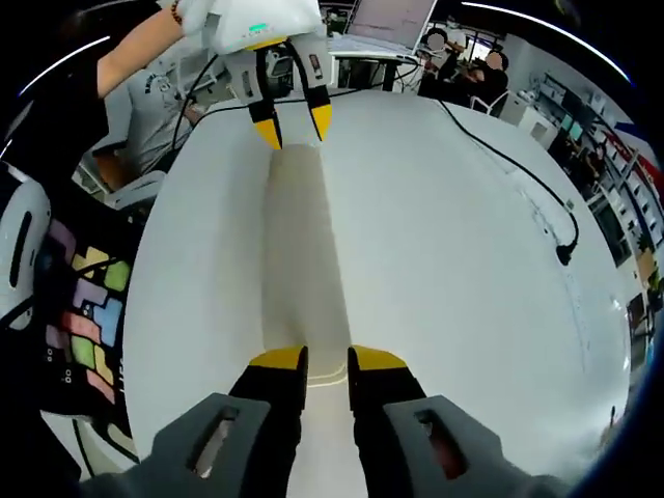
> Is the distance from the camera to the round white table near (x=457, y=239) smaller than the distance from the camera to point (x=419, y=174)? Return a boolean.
True
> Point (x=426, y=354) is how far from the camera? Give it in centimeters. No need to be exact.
15 centimeters
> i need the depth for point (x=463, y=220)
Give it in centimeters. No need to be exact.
22 centimeters
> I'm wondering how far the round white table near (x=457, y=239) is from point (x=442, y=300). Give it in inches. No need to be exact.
3 inches
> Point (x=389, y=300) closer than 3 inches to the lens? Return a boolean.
False
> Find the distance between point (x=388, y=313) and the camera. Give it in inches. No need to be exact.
6 inches
